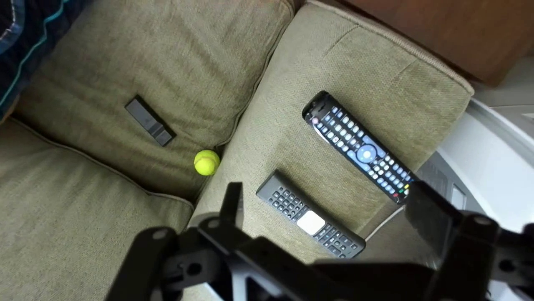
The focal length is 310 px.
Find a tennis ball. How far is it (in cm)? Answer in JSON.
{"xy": [207, 162], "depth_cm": 75.6}
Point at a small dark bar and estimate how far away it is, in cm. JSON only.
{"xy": [148, 119], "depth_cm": 74.5}
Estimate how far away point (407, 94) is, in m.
0.426
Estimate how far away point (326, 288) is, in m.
0.074
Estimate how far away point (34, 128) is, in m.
0.786
